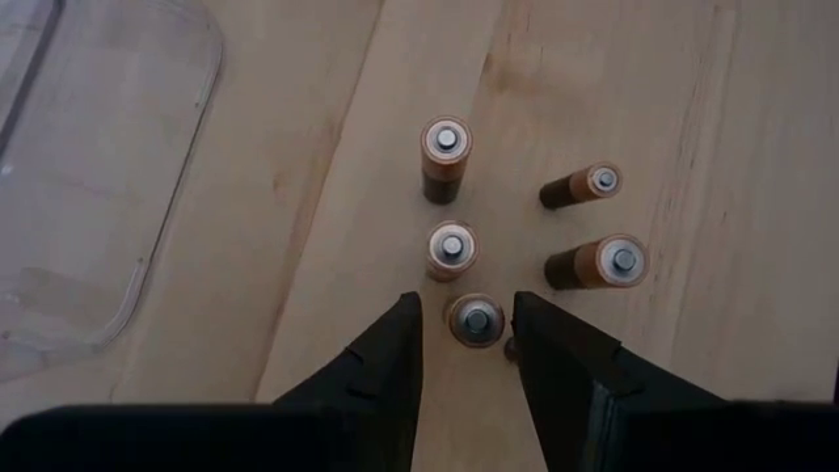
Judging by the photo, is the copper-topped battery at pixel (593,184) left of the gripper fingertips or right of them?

Right

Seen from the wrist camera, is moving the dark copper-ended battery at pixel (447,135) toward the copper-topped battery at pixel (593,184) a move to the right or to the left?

Right

